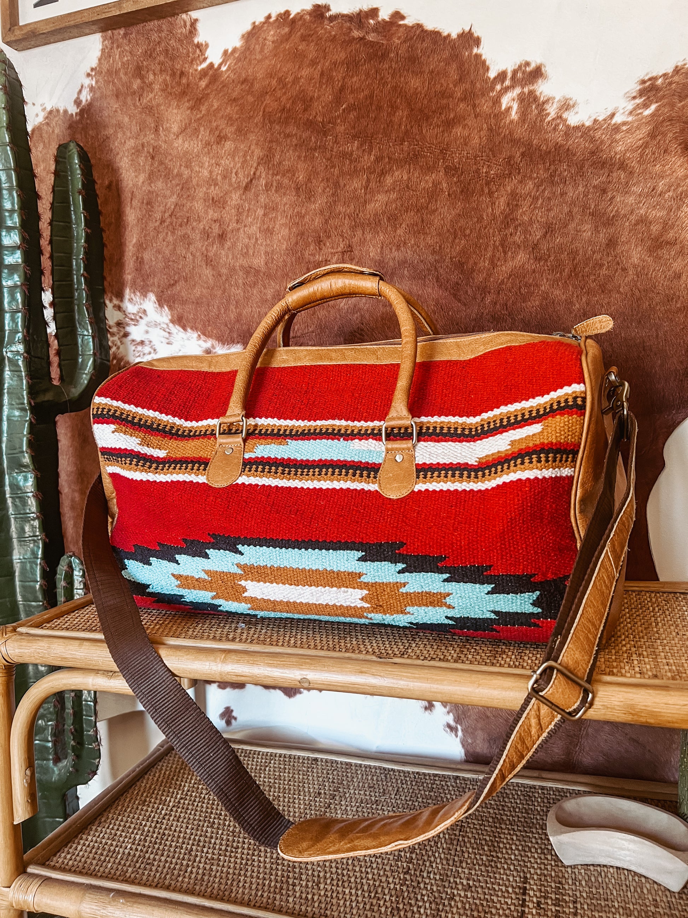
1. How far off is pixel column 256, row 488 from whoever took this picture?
79.3 centimetres.
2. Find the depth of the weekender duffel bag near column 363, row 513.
75.3 centimetres.
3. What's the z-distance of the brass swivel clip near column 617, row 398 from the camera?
75.5 centimetres.
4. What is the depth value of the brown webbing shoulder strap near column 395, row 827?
68.4 centimetres.
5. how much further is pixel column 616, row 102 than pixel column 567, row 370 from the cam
22.4 centimetres.
